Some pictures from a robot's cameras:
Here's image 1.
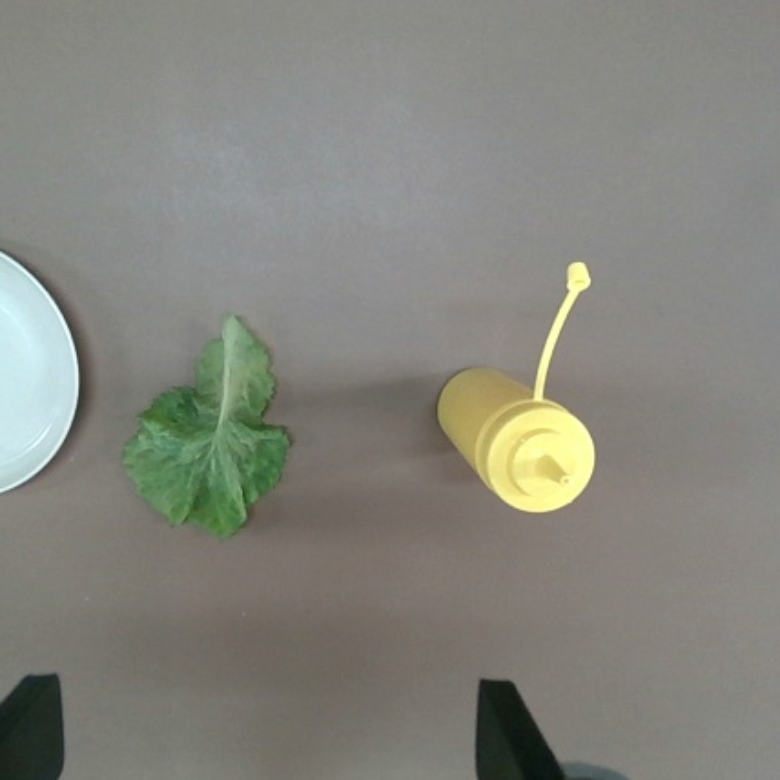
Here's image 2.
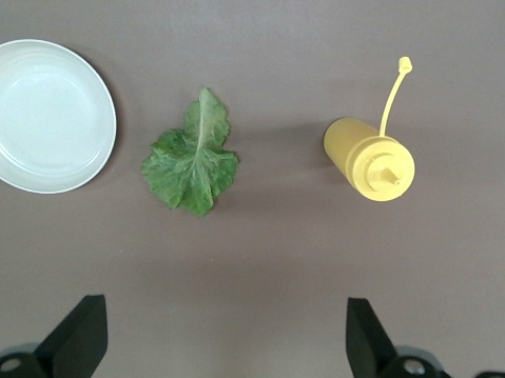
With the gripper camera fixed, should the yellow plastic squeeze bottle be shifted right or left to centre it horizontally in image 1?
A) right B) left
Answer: B)
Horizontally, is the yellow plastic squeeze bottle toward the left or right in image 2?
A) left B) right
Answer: B)
